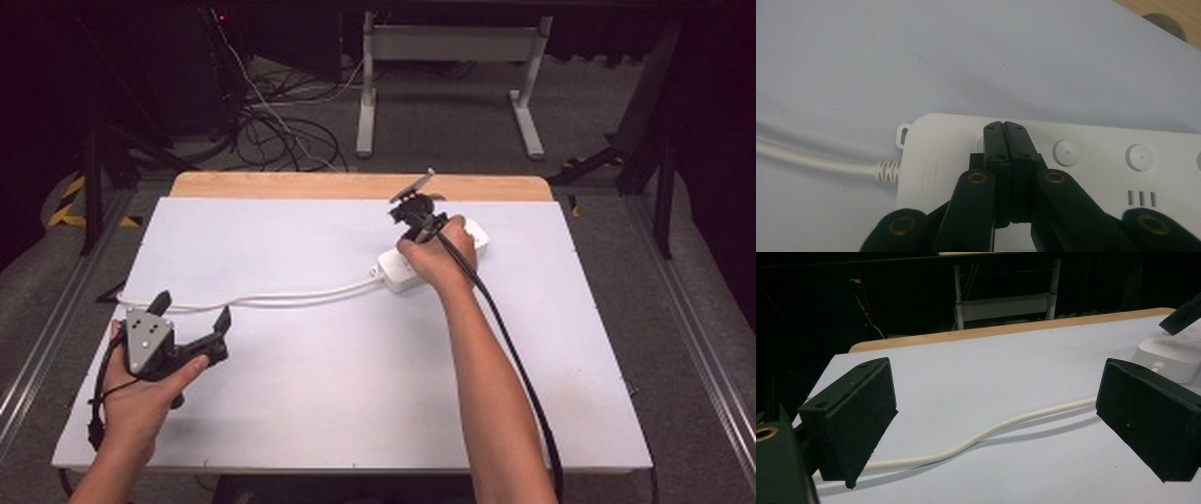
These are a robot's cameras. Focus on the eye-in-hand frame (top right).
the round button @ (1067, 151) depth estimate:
13 cm
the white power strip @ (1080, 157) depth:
13 cm
